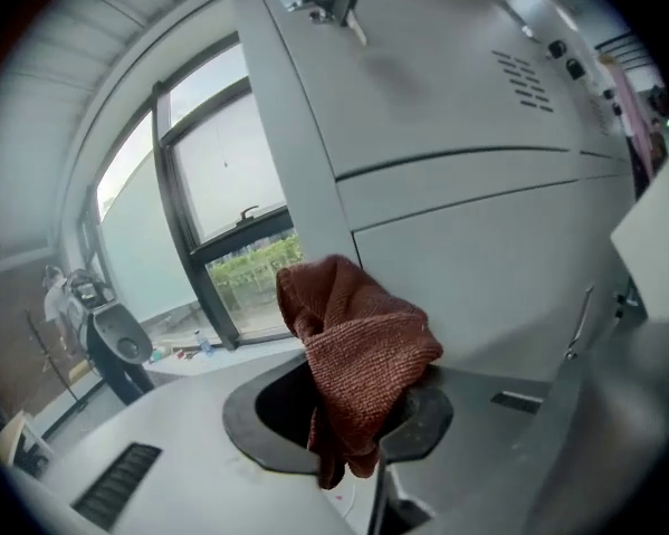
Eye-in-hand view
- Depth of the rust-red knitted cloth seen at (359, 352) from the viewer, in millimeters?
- 73 millimeters
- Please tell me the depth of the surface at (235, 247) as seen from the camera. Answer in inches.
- 33.0 inches
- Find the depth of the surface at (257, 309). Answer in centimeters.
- 102.5 centimeters
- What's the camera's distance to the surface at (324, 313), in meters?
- 0.094 meters
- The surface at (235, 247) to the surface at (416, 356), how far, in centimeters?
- 97.8 centimeters
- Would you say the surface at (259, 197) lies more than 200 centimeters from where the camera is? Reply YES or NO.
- NO
